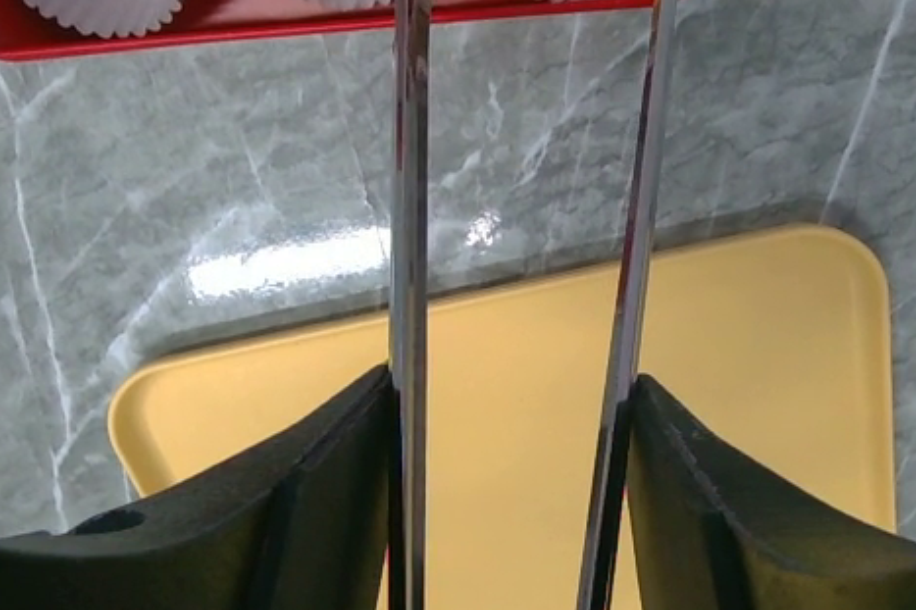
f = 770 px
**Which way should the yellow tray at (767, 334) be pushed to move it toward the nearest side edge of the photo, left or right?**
Right.

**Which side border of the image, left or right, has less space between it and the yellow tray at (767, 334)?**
Right.

